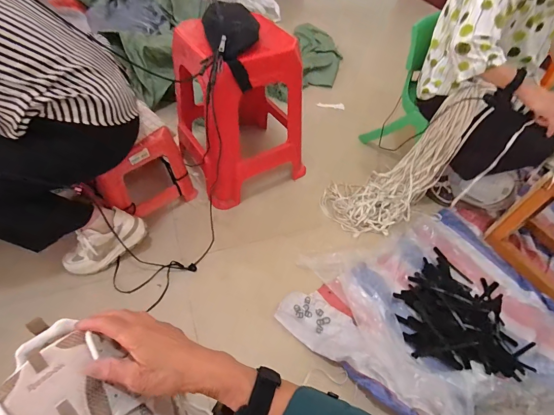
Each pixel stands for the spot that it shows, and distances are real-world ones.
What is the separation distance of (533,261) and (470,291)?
30.4cm

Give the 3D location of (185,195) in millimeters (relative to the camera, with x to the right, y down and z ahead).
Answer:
(-336, -44, 1141)

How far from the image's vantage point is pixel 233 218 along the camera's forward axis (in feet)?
3.61

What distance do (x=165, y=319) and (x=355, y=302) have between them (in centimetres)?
53.8

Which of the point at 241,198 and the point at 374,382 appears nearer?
the point at 374,382

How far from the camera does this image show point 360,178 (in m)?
1.36

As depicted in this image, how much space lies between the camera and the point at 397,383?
72.1 cm

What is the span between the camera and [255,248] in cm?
101.4

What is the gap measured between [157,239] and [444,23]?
115.1 centimetres

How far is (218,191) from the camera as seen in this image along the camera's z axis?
3.546 feet

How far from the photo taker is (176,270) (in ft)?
3.12

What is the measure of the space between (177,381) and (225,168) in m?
0.81

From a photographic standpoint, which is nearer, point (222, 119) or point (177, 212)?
point (222, 119)

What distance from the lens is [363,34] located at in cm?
241.5

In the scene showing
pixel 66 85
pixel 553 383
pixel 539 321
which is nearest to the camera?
pixel 66 85

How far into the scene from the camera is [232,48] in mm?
809

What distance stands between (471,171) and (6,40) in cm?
123.7

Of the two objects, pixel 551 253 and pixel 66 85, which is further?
pixel 551 253

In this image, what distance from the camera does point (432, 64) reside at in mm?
1045

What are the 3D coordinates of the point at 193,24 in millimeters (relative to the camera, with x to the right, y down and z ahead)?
(-254, -556, 968)

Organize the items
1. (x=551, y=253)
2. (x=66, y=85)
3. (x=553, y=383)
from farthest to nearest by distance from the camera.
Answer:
(x=551, y=253) > (x=553, y=383) > (x=66, y=85)

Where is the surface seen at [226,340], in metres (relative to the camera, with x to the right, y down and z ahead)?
(-0.141, 0.368, 0.841)

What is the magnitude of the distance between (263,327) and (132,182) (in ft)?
1.90
